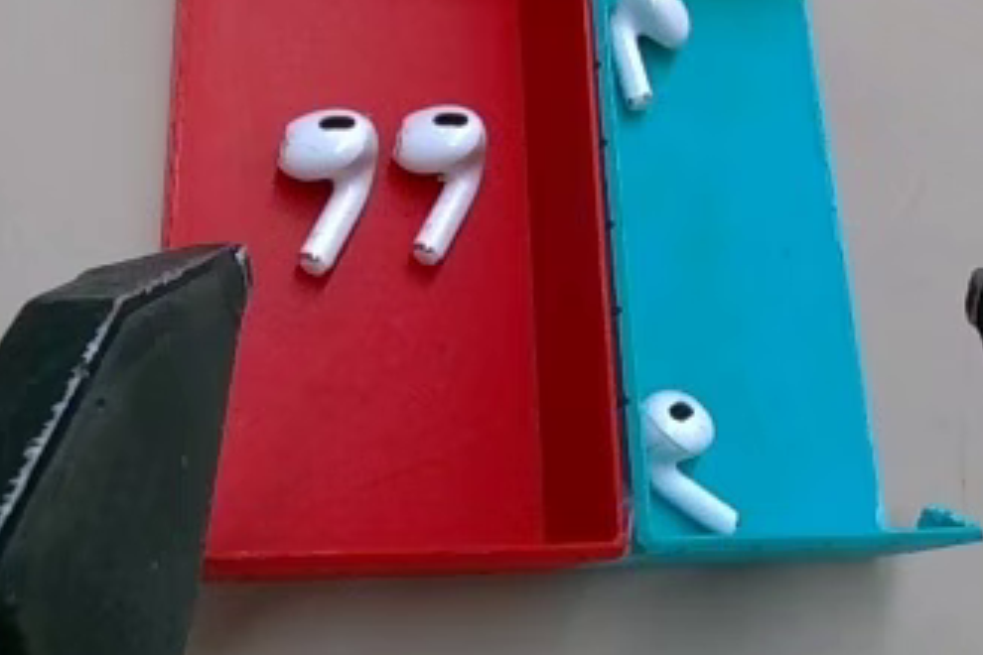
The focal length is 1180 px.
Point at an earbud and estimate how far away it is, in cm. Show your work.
Pixel: (329, 144)
Endpoints: (327, 111), (327, 272)
Size in the image = 272 − 111 = 161 px
Real size ≈ 3.1 cm
Distance = focal length × real size ÷ size in the image = 1180 × 3.1 ÷ 161 = 22.7 cm
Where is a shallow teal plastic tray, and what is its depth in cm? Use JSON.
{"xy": [725, 245], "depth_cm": 25.6}
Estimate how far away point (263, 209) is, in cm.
21.9
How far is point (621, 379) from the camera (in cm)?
20.5
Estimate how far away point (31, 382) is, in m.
0.069
